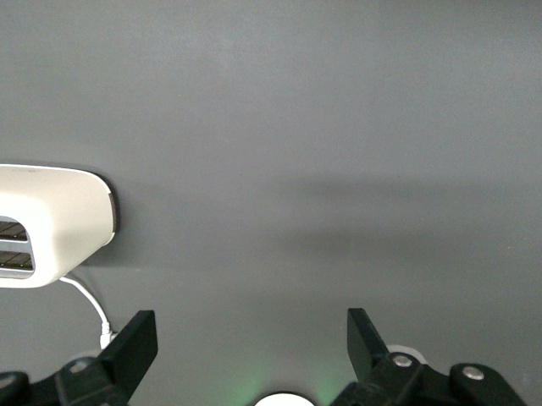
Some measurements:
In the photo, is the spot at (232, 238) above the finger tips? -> Yes.
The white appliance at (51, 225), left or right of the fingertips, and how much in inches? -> The left/right gap between the gripper fingers and the white appliance at (51, 225) measures 10.3 in left.
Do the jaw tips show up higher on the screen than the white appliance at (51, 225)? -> No.
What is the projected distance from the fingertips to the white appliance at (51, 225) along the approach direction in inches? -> The axial distance from the jaws to the white appliance at (51, 225) is 9.3 in.
